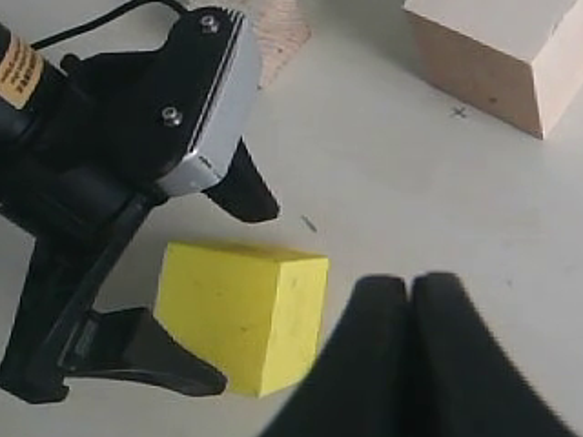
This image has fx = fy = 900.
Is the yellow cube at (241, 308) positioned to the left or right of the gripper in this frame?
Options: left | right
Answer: left
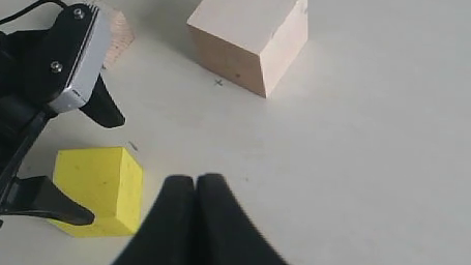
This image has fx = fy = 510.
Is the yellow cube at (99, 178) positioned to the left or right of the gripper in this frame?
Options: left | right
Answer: left
